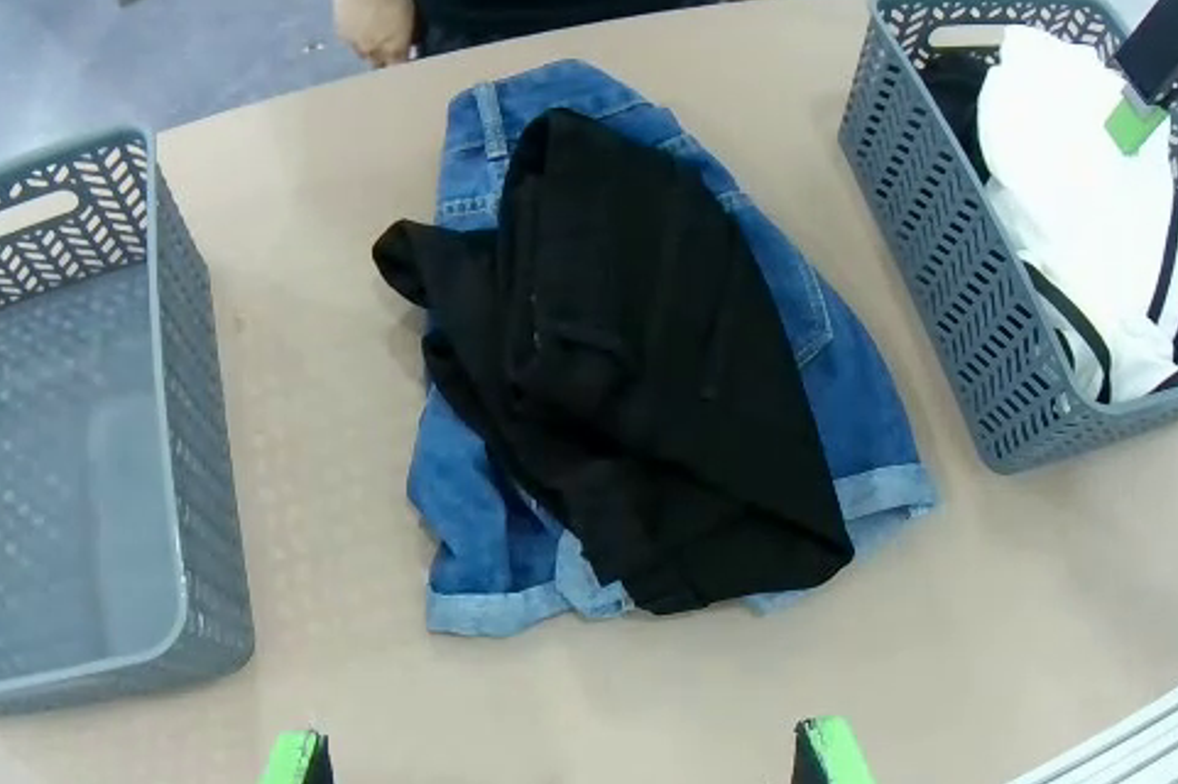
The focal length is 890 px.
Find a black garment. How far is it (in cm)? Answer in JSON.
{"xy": [606, 339], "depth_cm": 42.8}
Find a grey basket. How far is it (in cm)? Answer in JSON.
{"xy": [1002, 361], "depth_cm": 45.0}
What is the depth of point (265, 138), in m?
0.59
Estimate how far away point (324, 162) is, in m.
0.58
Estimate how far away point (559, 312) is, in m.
0.43
